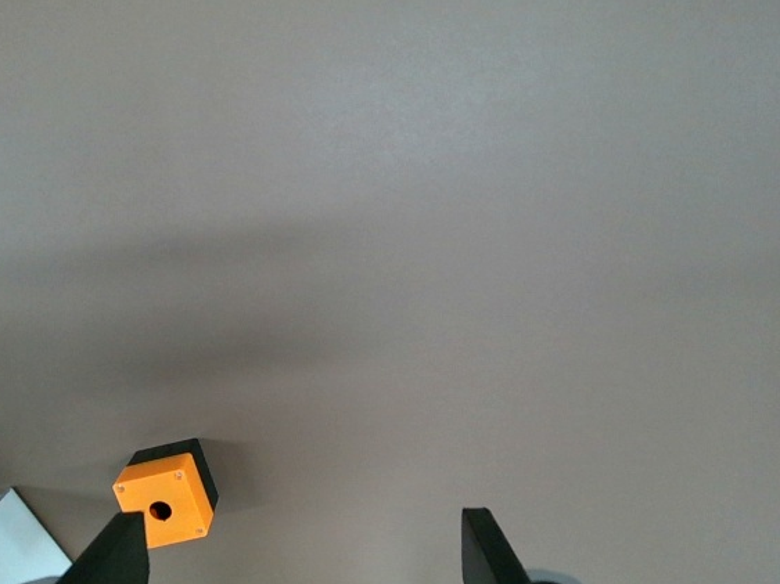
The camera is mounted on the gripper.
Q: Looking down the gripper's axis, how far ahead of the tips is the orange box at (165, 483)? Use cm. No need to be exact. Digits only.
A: 33
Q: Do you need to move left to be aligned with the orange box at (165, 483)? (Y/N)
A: Y
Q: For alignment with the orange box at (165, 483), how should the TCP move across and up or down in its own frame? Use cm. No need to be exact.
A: 15 to the left and 13 down
